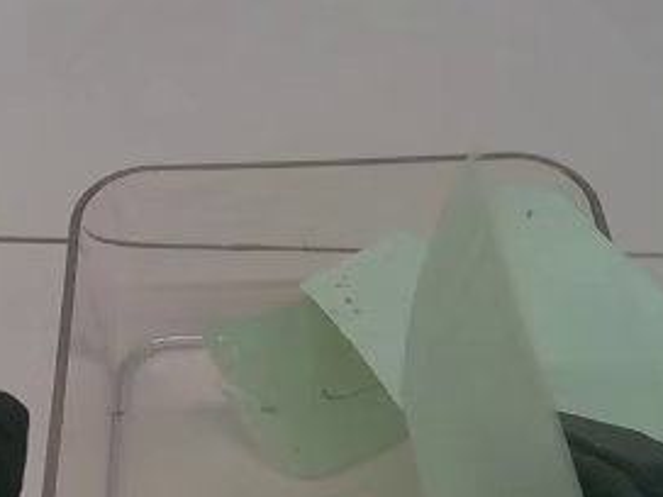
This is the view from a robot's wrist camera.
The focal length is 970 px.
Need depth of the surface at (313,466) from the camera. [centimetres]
21.9 cm
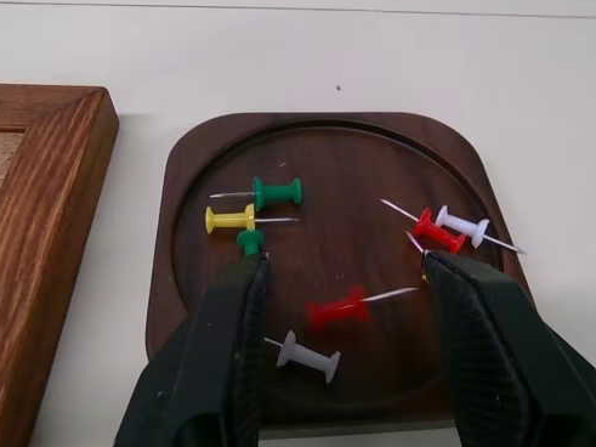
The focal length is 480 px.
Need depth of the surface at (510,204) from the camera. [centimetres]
14.9 cm
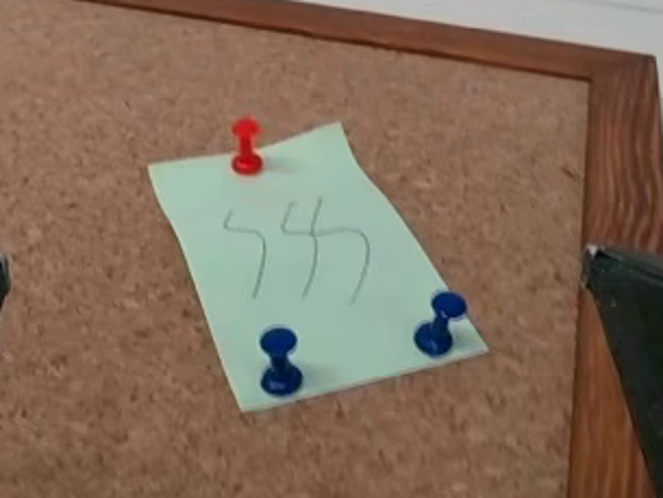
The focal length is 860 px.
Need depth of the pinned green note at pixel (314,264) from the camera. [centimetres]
18.6 cm
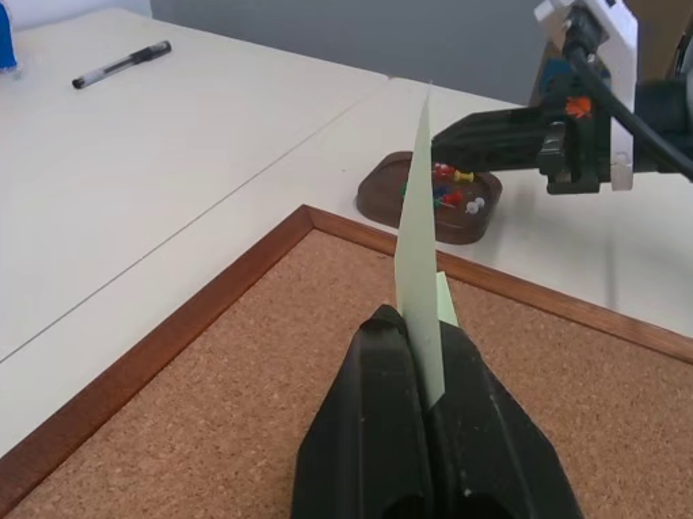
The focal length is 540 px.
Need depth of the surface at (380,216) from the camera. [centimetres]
33.8 cm
